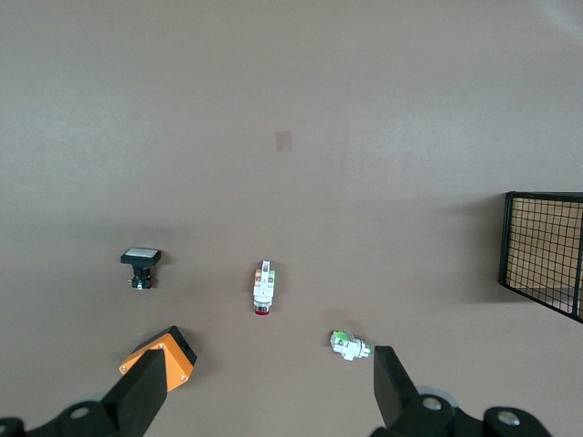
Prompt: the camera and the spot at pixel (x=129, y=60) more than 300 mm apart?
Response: yes

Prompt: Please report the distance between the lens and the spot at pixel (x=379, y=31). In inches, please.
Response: It's 20.9 in away.

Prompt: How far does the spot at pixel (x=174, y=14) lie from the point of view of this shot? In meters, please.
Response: It's 0.512 m away.

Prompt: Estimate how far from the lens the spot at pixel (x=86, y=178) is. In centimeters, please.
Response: Roughly 53.7 cm.

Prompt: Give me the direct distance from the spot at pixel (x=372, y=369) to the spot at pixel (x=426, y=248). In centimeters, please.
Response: approx 22.7 cm

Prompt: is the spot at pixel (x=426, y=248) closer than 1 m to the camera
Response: yes

